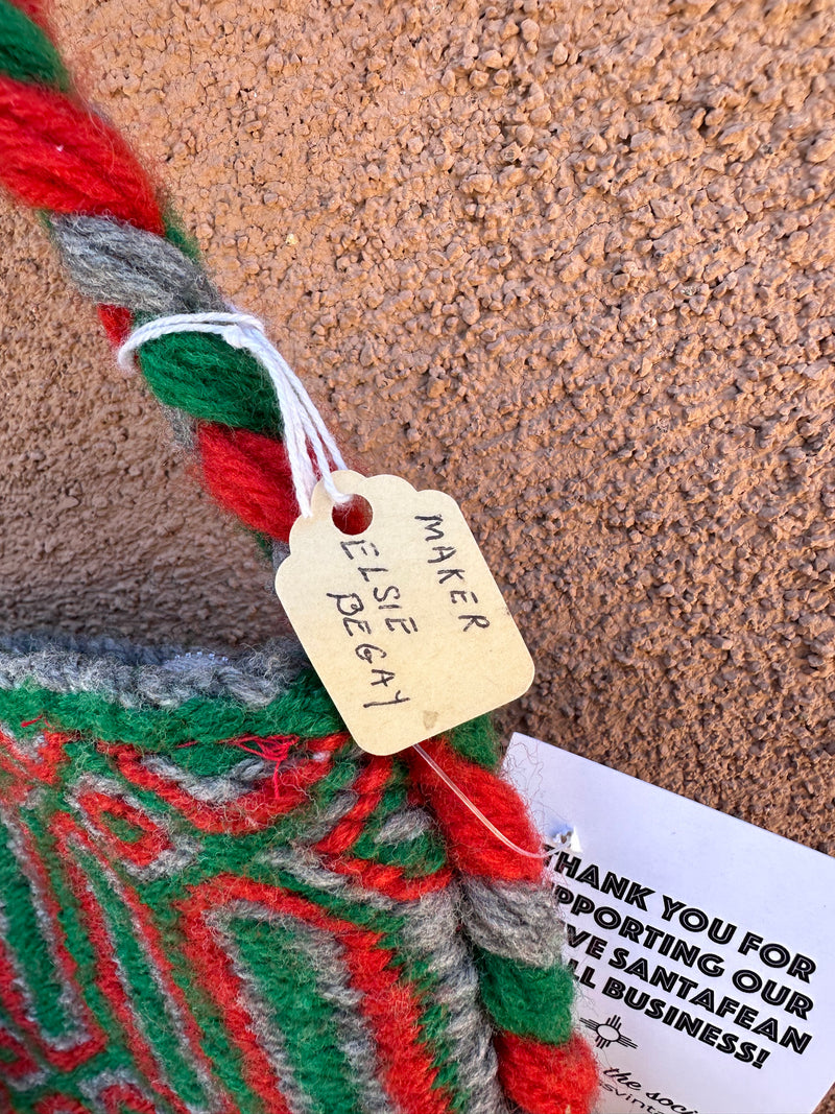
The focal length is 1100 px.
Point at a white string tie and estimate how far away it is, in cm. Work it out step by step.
Pixel: (284, 385)
Opposite edges: (182, 314), (351, 497)
Size in the image = √((351 - 182)² + (497 - 314)²) = 249 px
True size ≈ 3.8 cm
Depth = focal length × true size / size in the image = 1100 × 3.8 / 249 = 16.8 cm
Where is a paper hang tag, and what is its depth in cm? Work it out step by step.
Pixel: (400, 614)
Opposite edges: (333, 474), (457, 724)
Size in the image = √((457 - 333)² + (724 - 474)²) = 279 px
True size ≈ 4.3 cm
Depth = focal length × true size / size in the image = 1100 × 4.3 / 279 = 17.0 cm
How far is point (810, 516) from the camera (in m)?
0.207
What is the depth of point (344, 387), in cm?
22.6
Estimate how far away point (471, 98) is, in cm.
21.1
